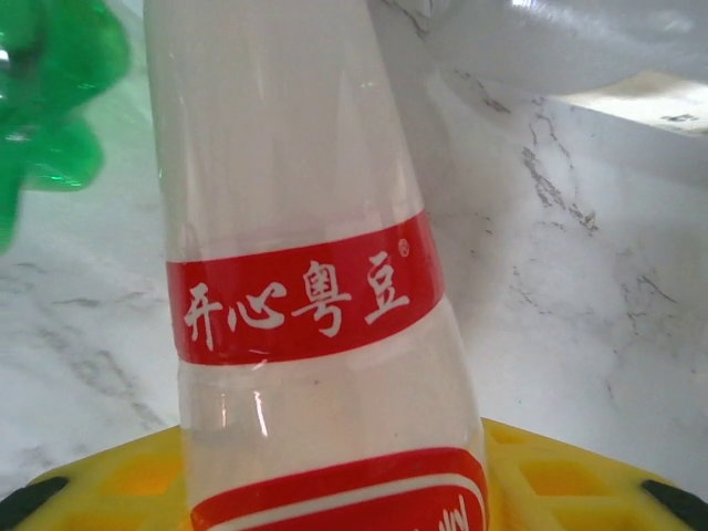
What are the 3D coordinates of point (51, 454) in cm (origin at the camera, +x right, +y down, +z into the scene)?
(-8.7, 5.3, 12.5)

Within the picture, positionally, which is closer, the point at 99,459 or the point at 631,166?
the point at 99,459

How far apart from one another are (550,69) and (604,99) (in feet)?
0.048

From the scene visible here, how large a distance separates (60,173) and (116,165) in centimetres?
1.7

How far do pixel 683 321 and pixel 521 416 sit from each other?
2.06 inches

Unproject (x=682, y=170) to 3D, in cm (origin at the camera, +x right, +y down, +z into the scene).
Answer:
(8.5, -2.5, 11.2)

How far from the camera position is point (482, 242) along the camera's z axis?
0.114 m

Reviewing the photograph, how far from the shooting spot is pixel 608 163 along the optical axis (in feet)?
0.363

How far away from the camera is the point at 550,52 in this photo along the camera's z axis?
0.342 ft

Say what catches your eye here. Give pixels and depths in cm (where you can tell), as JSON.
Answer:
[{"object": "clear red-labelled bottle", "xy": [299, 299]}, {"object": "marble desk", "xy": [575, 277], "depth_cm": 11.7}, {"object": "green bottle", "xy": [50, 100], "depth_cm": 7.6}]

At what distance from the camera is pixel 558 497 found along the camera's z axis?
6.0 cm

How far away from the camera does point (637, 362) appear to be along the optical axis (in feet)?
0.405

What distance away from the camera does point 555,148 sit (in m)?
0.109

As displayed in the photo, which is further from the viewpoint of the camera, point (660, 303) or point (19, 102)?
point (660, 303)

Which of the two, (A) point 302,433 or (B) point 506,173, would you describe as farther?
(B) point 506,173

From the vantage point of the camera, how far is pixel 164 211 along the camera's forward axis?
9.9 cm

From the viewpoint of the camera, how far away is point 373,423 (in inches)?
2.22
